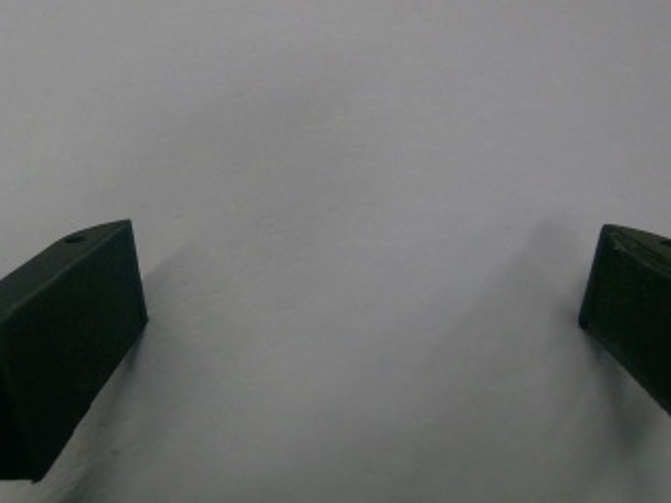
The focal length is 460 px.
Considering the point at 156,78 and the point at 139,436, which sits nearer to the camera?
the point at 139,436

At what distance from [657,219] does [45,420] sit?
0.13 metres

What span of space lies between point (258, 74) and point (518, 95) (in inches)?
2.83

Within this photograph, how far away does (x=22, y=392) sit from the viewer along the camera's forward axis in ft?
0.19

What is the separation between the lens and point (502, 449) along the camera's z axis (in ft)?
0.29

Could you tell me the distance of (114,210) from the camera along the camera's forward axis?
0.11 metres

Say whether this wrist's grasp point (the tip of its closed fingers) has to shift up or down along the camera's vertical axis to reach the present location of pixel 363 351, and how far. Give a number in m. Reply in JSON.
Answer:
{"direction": "down", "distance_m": 0.019}

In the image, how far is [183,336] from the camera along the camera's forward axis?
96 mm

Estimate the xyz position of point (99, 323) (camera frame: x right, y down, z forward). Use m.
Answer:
(-0.038, 0.012, 0.073)

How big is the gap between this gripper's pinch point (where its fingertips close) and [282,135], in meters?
0.04

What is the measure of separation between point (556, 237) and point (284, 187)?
6.6 cm

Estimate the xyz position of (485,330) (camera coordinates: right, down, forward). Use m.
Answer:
(0.032, 0.017, 0.098)

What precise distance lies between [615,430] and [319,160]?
8.7 cm

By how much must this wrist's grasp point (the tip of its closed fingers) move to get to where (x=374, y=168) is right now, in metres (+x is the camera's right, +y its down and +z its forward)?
(0.000, -0.023, 0.002)

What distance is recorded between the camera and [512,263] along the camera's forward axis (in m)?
0.10

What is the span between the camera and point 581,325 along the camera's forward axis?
9.7 centimetres

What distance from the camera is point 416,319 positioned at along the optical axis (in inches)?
3.88

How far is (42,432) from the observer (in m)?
0.06

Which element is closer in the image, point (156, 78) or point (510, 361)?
point (510, 361)

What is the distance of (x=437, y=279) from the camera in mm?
102

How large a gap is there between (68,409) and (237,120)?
0.08 metres

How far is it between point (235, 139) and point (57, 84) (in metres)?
0.05

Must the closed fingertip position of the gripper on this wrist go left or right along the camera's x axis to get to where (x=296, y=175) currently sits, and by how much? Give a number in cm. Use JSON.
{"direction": "left", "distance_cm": 1.9}

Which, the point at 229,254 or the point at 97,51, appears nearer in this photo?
the point at 229,254

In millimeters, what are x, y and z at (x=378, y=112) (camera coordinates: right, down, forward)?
(11, -37, 121)
